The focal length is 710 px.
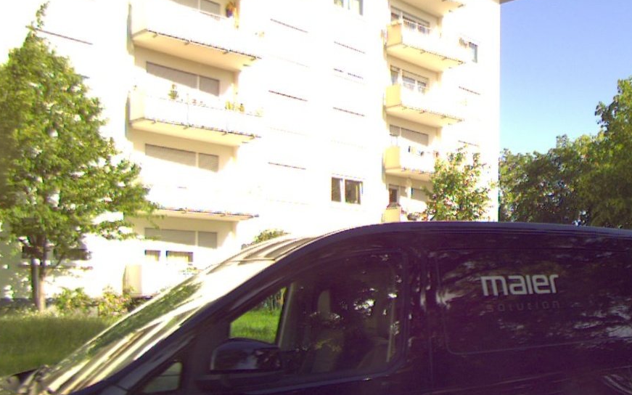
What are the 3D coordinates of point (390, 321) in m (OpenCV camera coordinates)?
(0.33, 0.53, 3.13)

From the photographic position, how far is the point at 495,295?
10.9ft

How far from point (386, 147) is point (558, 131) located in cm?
1809

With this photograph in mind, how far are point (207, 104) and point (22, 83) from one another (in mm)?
12778

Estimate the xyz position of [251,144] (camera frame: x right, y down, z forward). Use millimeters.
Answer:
(-2369, -1906, 28802)

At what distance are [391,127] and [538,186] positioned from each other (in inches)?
526

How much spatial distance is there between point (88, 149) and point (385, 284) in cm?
1823

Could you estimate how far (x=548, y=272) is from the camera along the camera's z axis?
346 centimetres

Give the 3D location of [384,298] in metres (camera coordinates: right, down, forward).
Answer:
(0.30, 0.42, 3.12)

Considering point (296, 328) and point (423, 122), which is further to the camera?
point (423, 122)

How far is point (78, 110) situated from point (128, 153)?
5.42ft

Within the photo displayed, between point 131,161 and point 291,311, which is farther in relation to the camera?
point 131,161

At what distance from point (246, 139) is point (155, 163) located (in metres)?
3.69

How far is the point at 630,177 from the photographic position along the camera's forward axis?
123 ft

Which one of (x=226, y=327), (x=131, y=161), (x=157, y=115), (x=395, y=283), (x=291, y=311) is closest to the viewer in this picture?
(x=226, y=327)

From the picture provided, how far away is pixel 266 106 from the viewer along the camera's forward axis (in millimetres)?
29472

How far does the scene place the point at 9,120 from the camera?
530 inches

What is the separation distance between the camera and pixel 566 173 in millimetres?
43055

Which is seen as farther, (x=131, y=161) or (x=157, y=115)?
(x=157, y=115)

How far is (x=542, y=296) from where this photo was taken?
134 inches

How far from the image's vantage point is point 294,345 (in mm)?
4422

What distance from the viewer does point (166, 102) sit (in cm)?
2507

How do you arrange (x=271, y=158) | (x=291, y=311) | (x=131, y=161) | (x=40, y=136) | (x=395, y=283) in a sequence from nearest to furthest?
(x=395, y=283)
(x=291, y=311)
(x=40, y=136)
(x=131, y=161)
(x=271, y=158)
